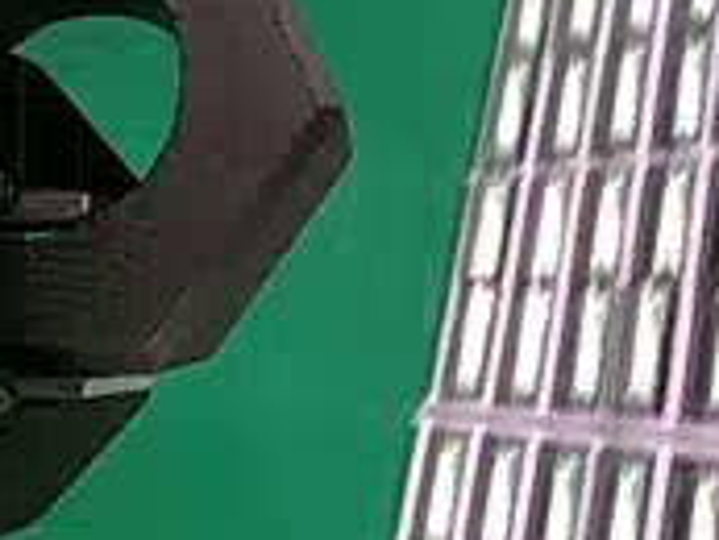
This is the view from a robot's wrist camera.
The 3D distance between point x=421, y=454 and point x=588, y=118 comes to 23.8cm.
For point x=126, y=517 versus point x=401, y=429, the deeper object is point x=401, y=429.
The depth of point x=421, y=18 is 58.5cm.
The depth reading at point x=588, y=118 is 55.8cm.
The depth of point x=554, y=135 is 57.4cm.
